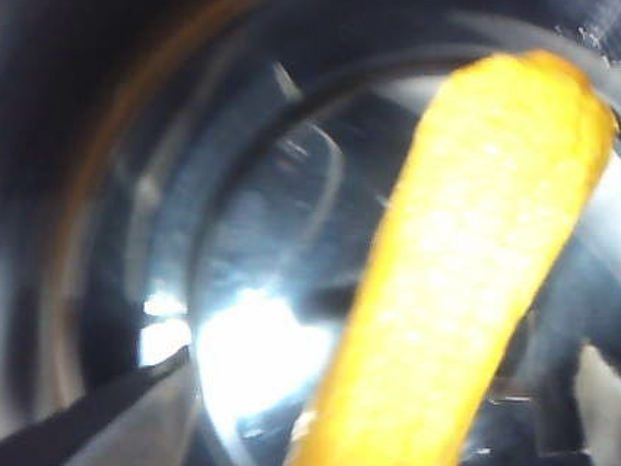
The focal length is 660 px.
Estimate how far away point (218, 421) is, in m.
0.169
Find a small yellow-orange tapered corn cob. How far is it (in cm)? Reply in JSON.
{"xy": [458, 308], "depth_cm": 12.1}
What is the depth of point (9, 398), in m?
0.140
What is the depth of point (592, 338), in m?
0.177
